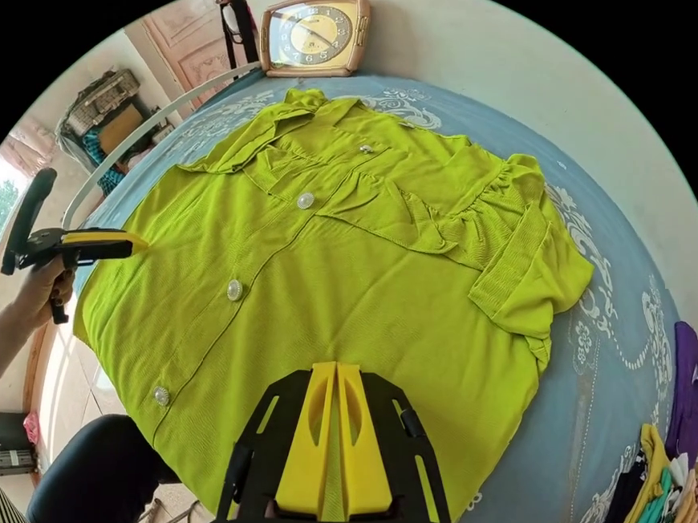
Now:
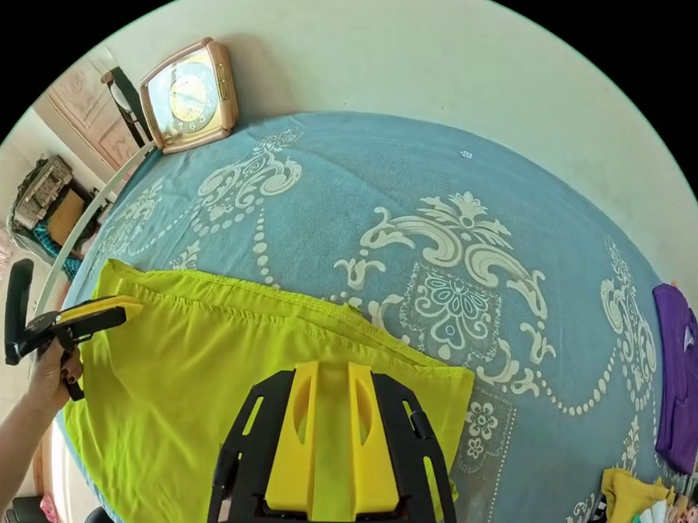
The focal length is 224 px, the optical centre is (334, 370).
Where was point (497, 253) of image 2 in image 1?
[584, 235]
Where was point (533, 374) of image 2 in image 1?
[607, 322]
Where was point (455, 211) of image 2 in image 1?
[557, 196]
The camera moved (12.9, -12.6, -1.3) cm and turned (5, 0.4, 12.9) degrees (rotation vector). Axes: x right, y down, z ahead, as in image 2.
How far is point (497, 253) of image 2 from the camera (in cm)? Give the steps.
Match in image 1: (584, 235)
Lens distortion: too large to triangulate
Depth ≈ 19.3 cm
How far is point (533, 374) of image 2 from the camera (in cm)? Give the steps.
Match in image 1: (607, 322)
Lens distortion: too large to triangulate
Depth ≈ 16.8 cm
